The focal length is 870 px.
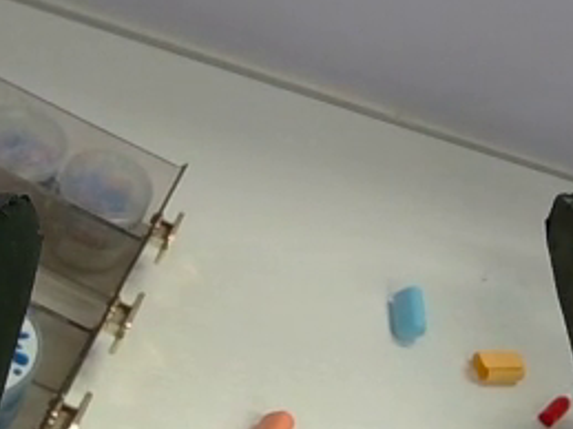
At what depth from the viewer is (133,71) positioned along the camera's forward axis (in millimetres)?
748

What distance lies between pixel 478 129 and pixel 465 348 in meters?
0.33

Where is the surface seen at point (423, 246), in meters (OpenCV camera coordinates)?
(0.119, 0.027, 0.751)

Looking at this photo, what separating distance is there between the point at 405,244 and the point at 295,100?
184mm

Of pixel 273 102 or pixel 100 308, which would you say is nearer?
pixel 100 308

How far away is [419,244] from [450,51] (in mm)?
230

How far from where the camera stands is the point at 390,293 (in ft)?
2.27

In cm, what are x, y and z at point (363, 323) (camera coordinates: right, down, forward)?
(5.8, 8.0, 65.4)

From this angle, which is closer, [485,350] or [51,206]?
[51,206]

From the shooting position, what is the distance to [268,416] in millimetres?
543

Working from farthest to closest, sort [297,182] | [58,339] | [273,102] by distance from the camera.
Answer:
[273,102]
[297,182]
[58,339]

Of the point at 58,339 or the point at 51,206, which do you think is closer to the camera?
the point at 58,339

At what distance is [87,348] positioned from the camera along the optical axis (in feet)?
1.48

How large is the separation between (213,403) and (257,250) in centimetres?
14.4

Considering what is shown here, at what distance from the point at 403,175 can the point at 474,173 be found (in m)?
0.10

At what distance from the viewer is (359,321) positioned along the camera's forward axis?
653mm

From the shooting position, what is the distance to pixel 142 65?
763mm

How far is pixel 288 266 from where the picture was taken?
663 mm

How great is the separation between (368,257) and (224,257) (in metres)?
0.13

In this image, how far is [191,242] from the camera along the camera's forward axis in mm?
637

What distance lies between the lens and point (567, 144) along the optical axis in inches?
38.13

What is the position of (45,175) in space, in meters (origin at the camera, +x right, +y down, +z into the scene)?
(-0.152, -0.025, 0.555)

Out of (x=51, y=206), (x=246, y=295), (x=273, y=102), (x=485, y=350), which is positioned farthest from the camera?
(x=273, y=102)
